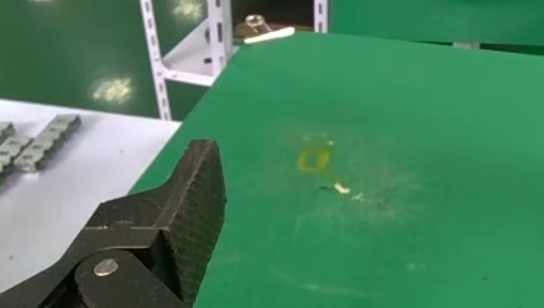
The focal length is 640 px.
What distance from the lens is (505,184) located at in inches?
23.24

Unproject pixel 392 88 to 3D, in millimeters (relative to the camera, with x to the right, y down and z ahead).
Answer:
(142, -77, 733)

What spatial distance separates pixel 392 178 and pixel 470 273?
130 millimetres

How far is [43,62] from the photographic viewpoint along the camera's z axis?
238.0cm

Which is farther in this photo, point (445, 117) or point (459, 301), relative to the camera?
point (445, 117)

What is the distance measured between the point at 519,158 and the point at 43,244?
0.497 m

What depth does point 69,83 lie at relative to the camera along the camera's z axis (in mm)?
2257

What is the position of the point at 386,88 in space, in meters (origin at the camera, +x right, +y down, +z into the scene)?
(0.135, -0.077, 0.733)

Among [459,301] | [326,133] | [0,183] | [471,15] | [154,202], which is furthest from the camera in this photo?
[471,15]

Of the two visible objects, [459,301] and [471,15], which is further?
[471,15]

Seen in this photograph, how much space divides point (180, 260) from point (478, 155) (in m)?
0.547

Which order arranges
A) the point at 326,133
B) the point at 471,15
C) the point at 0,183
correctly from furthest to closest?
the point at 471,15 → the point at 0,183 → the point at 326,133

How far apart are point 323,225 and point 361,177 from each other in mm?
75

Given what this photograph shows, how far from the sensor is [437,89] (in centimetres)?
72.5

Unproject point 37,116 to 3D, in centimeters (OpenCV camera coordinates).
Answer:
(-30.1, -5.2, 89.3)

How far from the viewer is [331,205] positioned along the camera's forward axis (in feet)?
1.911

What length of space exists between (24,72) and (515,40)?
1.711m

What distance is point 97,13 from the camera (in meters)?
2.652

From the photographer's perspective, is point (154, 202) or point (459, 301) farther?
point (459, 301)

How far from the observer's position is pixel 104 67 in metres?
2.327

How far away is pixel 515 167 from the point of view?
0.610 m

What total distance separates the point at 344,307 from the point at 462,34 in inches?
37.31

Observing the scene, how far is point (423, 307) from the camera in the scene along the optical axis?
486mm
